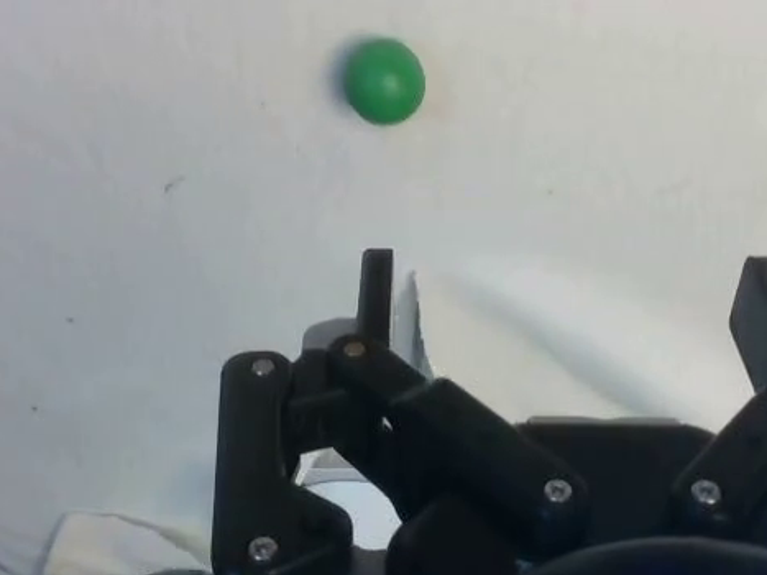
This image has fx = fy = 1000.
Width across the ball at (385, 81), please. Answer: Around 4.2 cm.
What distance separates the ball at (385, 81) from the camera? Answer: Around 51.8 cm.
